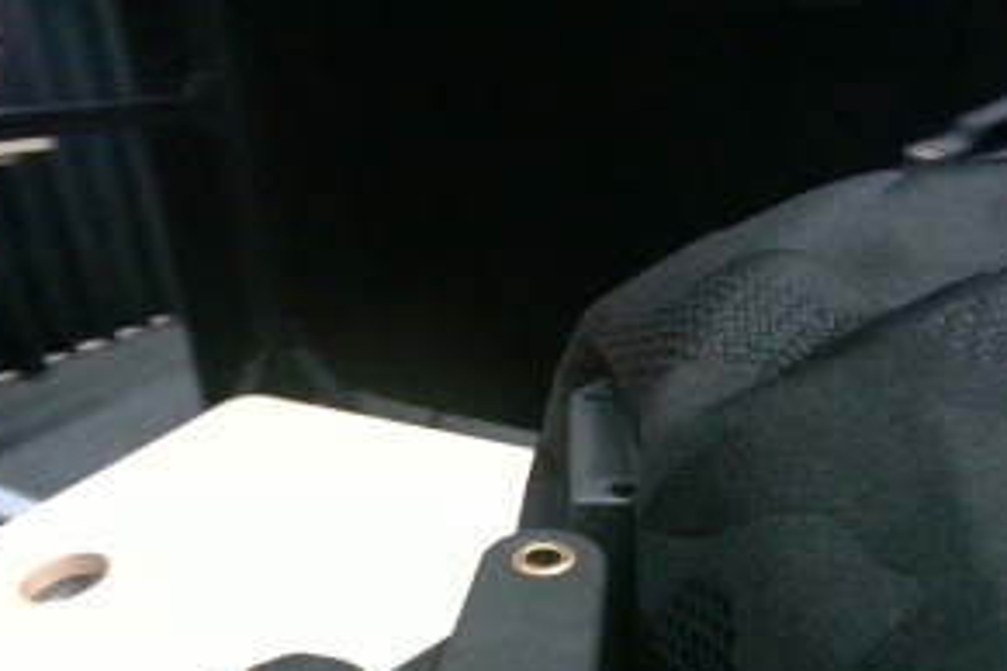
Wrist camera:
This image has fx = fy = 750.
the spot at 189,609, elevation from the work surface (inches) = 0
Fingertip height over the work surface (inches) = 9
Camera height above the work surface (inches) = 11
